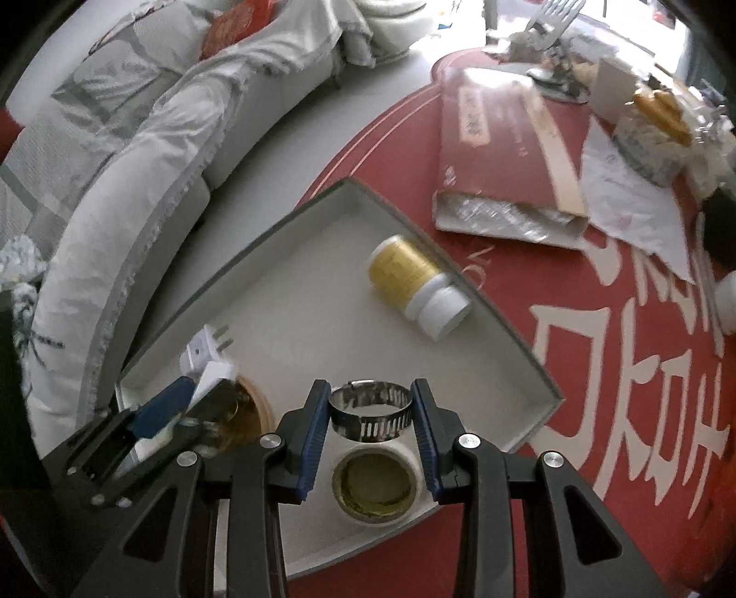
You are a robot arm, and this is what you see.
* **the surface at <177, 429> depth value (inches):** 4
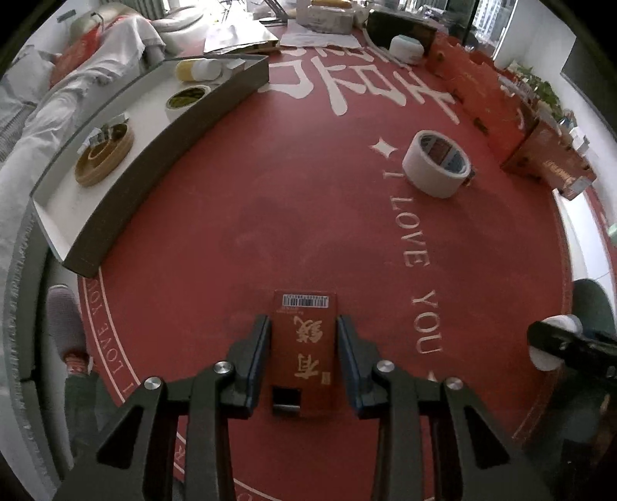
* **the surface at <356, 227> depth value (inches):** 6
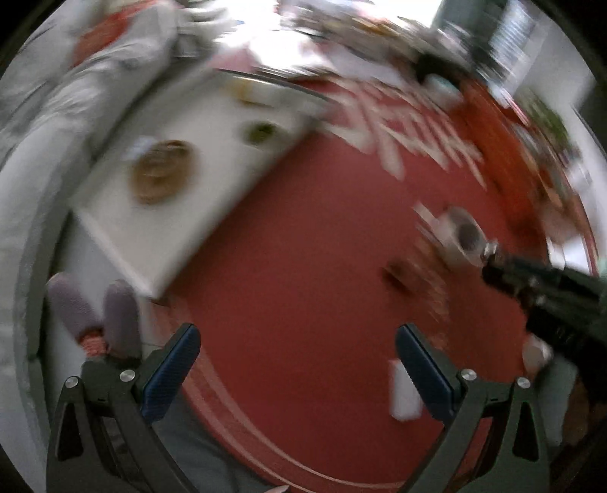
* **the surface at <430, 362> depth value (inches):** 3
